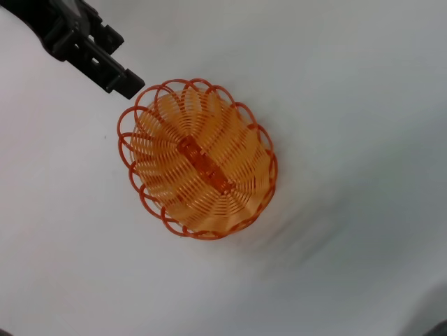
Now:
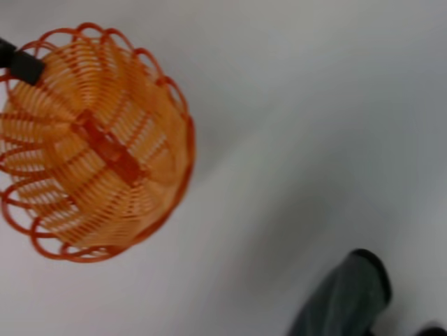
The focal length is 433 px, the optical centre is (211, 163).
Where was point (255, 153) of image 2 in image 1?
[353, 181]
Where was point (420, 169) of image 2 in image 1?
out of view
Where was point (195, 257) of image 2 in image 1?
[275, 282]
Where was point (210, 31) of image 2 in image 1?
[317, 44]
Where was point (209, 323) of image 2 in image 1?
out of view
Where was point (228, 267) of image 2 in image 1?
[310, 298]
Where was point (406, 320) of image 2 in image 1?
out of view
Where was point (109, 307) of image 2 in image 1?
[178, 319]
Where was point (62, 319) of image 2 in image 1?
[128, 323]
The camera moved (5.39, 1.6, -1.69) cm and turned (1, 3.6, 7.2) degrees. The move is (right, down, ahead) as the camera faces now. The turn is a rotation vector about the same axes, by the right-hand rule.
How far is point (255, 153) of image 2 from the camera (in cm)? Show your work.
In image 1: (353, 181)
Lens distortion: small
Corrected for the turn = (353, 181) rotated by (-1, -3.6, -7.2) degrees = (325, 172)
Shift in x = 325 − 255 = 70 px
Pixels from centre = 325 − 211 = 114 px
Depth = (focal length × move right − pixels from centre × move ahead) / shift = (433 × 5.39 − 114 × (-1.69)) / 70 = (2333.87 − (-192.66)) / 70 = 2526.53 / 70 = 36.1 cm
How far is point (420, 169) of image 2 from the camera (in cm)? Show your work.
In image 1: out of view, so can't triangulate
Depth ≈ 33.9 cm
